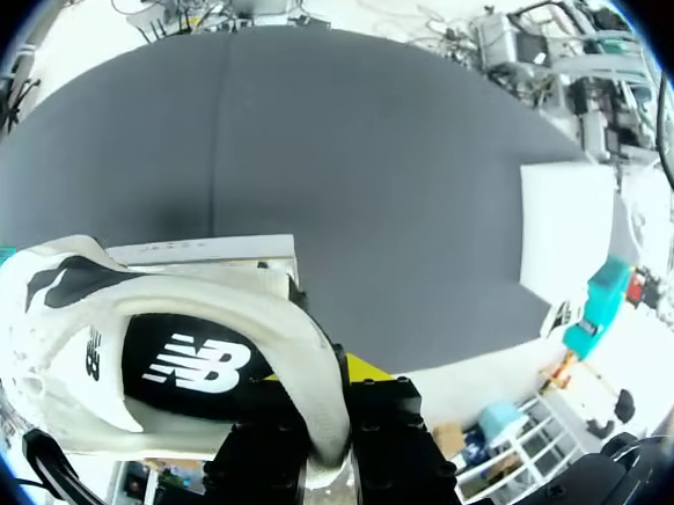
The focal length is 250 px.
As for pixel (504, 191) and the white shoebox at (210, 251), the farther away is pixel (504, 191).
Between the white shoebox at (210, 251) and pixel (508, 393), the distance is 144.8 inches.
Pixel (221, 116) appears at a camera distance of 11.7 inches.
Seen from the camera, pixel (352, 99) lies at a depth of 12.8 inches.
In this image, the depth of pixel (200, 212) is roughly 13.2 inches.
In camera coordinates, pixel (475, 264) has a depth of 18.2 inches.
